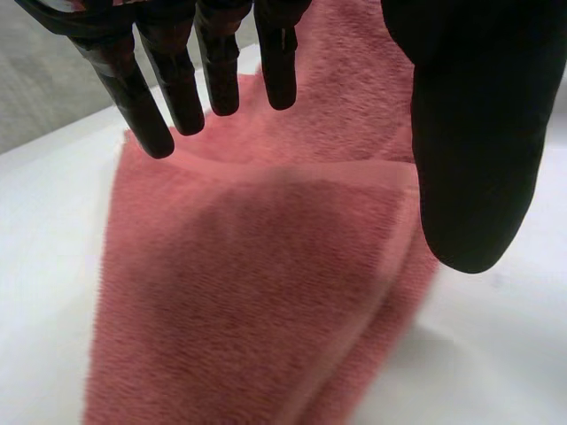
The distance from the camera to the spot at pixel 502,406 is 15.4 centimetres.
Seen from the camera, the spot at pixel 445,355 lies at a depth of 17.7 centimetres.
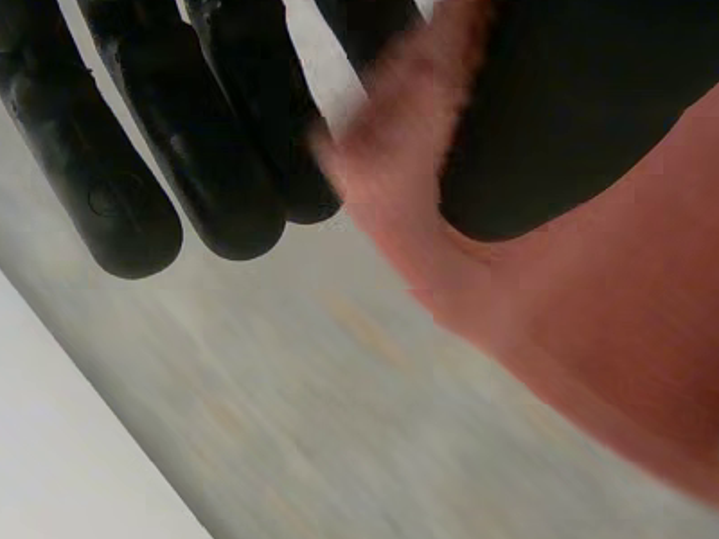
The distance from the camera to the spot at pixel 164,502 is 59.9 centimetres.
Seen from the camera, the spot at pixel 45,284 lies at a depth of 69.4 centimetres.
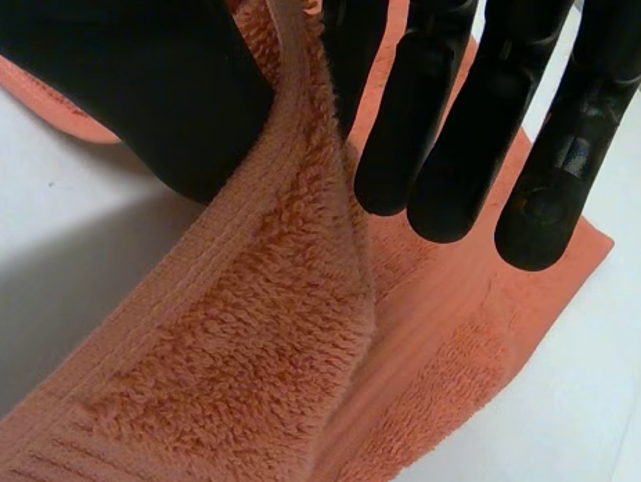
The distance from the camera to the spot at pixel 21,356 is 16.1 centimetres.
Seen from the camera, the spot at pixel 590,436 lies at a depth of 27.6 centimetres.
